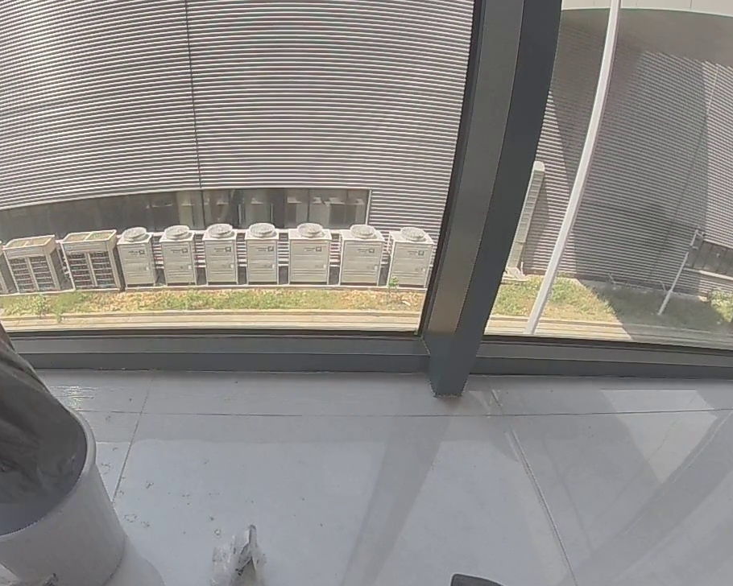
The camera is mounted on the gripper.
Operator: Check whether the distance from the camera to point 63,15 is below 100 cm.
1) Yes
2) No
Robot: 1
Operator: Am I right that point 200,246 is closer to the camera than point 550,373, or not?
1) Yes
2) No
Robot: 1
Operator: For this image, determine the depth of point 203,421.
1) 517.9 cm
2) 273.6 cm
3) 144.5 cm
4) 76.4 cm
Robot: 4
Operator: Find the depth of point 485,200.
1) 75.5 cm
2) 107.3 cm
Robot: 1
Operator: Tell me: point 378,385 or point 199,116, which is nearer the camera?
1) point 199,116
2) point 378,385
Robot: 1
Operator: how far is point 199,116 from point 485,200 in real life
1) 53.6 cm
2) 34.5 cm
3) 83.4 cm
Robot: 1
